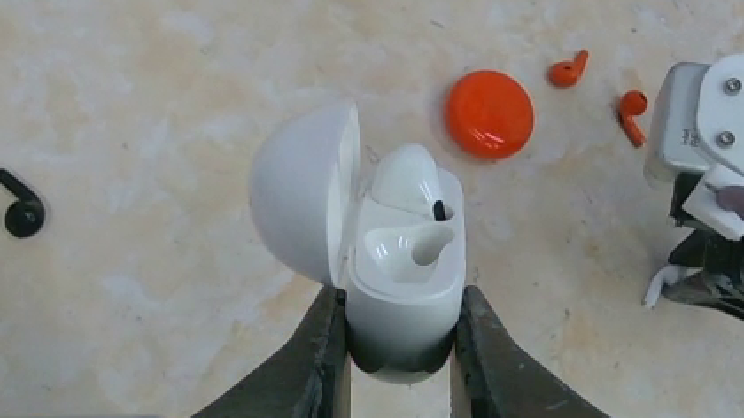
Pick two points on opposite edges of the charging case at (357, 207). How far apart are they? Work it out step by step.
Actual size ≈ 4.8 cm
Edge pixels: (292, 121), (452, 331)
Apparent size = sqrt((452 - 292)^2 + (331 - 121)^2) = 264 px
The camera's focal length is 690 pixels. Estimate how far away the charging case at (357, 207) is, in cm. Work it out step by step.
Distance from the camera = focal length * actual size / apparent size = 690 * 4.8 / 264 = 12.5 cm
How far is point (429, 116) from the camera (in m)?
0.37
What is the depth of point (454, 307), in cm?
11.5
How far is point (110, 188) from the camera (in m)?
0.31
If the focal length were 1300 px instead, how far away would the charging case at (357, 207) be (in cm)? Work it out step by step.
Distance from the camera = focal length * actual size / apparent size = 1300 * 4.8 / 264 = 23.6 cm
